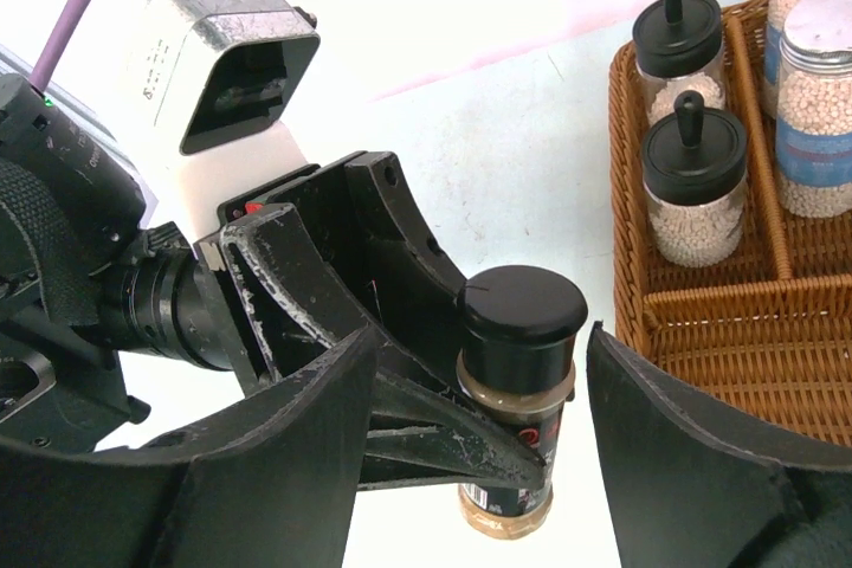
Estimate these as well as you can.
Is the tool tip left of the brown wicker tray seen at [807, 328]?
yes
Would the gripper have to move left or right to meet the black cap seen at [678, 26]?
right
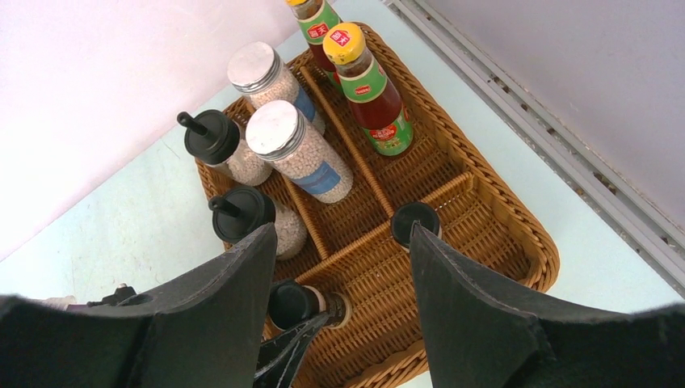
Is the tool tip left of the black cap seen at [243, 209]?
no
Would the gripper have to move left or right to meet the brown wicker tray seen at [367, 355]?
right
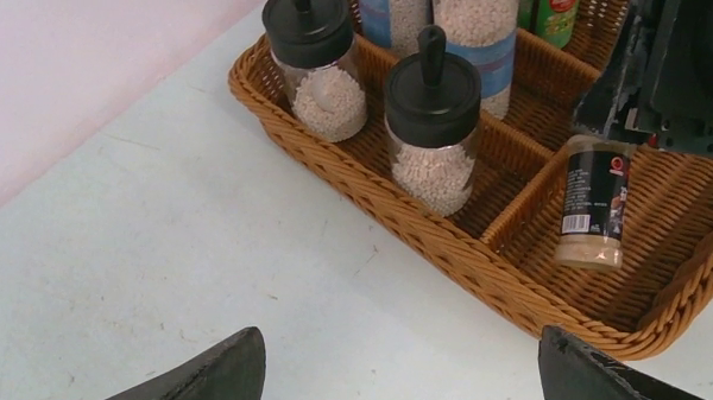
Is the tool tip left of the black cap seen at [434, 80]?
yes
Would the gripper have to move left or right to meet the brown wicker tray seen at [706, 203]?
right
